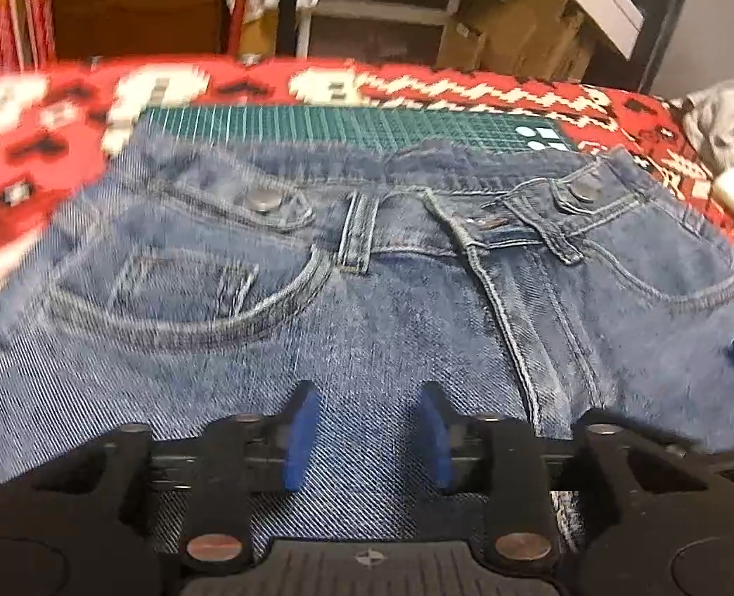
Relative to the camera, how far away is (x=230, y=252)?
209 millimetres

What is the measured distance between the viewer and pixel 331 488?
0.153m

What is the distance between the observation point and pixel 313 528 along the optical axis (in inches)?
5.64

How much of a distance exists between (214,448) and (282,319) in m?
0.099

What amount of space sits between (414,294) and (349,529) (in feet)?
0.316

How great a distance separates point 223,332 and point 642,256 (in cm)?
21.3

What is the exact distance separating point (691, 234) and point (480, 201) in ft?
0.463

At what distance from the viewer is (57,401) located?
154 millimetres

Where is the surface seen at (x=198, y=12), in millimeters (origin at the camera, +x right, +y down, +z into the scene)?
(-413, -690, 1089)

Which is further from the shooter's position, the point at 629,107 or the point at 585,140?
the point at 629,107

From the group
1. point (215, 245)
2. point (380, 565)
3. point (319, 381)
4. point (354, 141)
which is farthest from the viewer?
point (354, 141)

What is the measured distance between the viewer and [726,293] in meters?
0.240

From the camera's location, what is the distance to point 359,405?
0.172 m

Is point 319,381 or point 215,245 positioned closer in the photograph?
point 319,381

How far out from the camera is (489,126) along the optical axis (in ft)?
1.121

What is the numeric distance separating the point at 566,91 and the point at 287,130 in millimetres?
271

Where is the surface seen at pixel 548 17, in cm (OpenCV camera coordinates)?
(44.7, -68.4, 109.4)

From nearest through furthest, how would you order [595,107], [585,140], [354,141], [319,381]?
[319,381] < [354,141] < [585,140] < [595,107]

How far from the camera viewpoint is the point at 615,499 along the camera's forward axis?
0.069 meters

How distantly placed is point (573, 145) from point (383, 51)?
1262 mm

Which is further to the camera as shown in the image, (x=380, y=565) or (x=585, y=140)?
(x=585, y=140)

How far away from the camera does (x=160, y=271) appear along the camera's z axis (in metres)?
0.197

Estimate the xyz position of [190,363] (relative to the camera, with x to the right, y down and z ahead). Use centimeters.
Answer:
(-6.1, 2.3, 17.3)
